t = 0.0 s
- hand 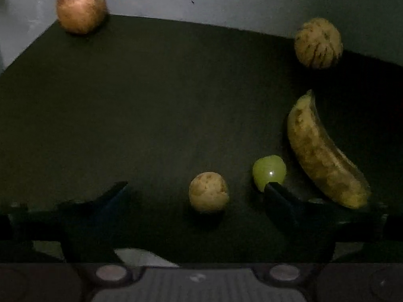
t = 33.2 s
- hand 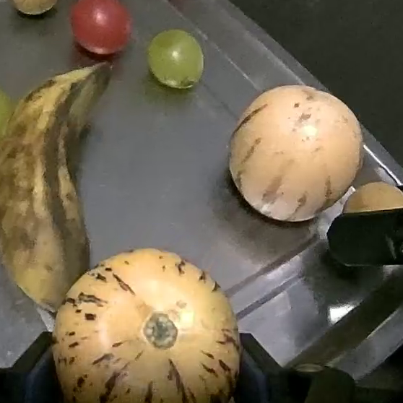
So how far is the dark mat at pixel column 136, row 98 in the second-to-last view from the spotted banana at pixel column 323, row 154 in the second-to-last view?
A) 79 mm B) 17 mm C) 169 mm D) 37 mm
C)
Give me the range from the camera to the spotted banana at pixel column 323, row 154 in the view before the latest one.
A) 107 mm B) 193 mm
B)
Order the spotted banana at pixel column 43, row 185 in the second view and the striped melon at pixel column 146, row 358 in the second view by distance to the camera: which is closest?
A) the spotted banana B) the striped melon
B)
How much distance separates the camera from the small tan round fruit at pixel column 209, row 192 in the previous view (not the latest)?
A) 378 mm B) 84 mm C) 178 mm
C)
